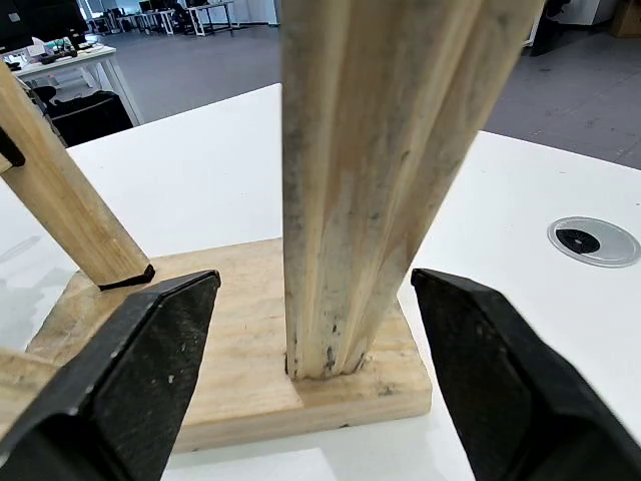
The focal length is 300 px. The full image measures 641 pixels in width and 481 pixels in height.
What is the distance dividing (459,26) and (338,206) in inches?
1.52

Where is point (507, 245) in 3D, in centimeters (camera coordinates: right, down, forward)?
(14.8, -1.2, 23.6)

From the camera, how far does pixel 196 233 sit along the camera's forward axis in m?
0.30

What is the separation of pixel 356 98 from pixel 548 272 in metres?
0.22

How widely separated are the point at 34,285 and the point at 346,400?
0.32 meters

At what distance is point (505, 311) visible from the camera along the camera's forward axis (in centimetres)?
6.5

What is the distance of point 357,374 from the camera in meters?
0.15

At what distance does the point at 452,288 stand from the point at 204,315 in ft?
0.23

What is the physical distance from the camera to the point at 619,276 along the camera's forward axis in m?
0.20

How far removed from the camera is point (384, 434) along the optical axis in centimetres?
14.9

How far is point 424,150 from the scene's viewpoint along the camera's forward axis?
6.6 centimetres

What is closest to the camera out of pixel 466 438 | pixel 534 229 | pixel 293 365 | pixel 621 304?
pixel 466 438

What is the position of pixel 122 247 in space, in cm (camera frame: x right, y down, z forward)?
(-13.4, -0.9, 21.1)

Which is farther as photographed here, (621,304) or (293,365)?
(621,304)

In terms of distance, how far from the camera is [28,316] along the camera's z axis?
25.6 cm

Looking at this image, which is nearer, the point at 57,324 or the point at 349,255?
the point at 349,255

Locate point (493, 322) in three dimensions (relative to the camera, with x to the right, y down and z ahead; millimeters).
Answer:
(36, 13, 63)

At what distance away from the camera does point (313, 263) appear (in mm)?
85

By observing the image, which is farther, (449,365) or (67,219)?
(67,219)

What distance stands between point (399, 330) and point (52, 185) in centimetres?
21.3

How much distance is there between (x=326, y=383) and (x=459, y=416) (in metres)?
0.08

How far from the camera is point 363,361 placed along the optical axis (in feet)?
0.46

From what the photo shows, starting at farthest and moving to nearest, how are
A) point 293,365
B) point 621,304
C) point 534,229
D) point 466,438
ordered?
point 534,229, point 621,304, point 293,365, point 466,438
